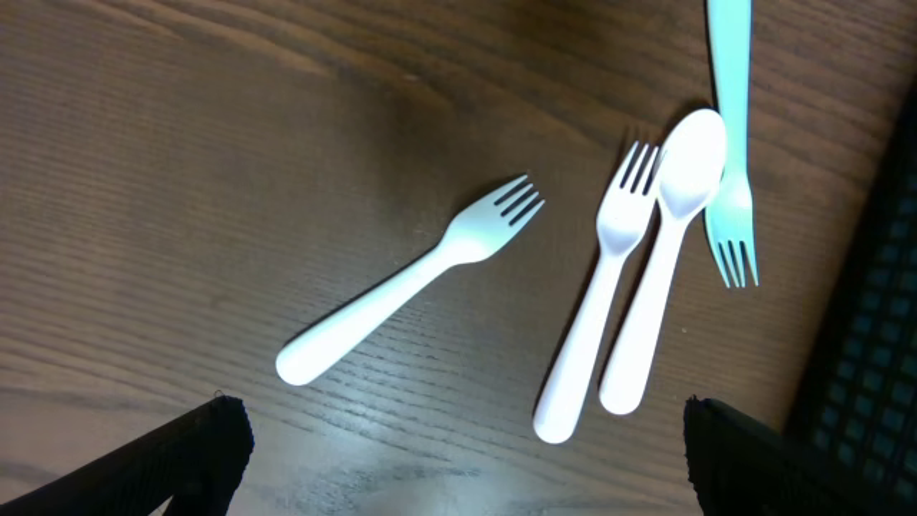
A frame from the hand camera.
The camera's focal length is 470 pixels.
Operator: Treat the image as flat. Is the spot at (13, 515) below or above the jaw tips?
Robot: In the image, the spot at (13, 515) is below the jaw tips.
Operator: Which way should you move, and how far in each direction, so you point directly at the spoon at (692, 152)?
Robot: The move is 0.116 meters to the right and 0.018 meters up.
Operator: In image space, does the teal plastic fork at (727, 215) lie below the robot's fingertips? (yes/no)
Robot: No.
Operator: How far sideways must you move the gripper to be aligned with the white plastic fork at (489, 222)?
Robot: About 0.014 meters to the right.
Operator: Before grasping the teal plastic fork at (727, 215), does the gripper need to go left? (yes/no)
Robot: No
